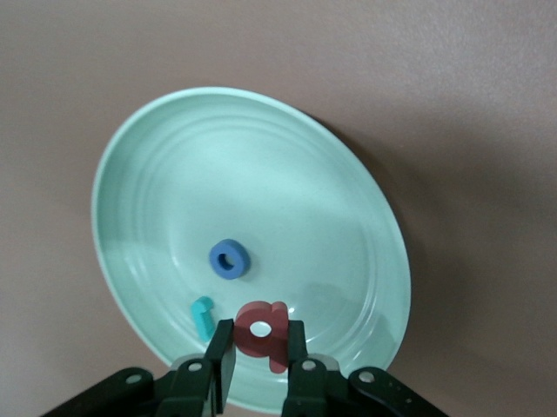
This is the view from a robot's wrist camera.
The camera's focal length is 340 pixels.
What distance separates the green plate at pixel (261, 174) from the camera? 18.7 cm.
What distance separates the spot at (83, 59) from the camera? 21.4 cm.
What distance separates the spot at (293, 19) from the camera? 15.9 cm.
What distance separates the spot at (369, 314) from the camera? 18.1 cm.
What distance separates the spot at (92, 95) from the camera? 22.0 cm.
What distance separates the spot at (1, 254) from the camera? 32.5 cm.
